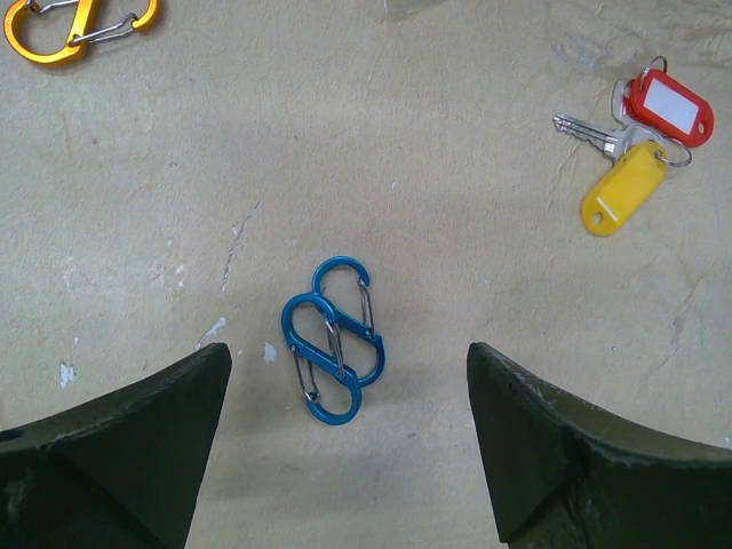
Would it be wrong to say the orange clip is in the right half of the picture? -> Yes
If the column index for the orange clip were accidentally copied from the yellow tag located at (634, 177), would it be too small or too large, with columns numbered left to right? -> Too large
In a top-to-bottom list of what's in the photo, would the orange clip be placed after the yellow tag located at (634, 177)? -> No
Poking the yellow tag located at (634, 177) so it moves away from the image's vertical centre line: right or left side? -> Left
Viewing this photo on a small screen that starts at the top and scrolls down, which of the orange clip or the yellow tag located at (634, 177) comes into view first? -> The orange clip
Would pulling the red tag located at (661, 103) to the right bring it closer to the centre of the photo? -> No
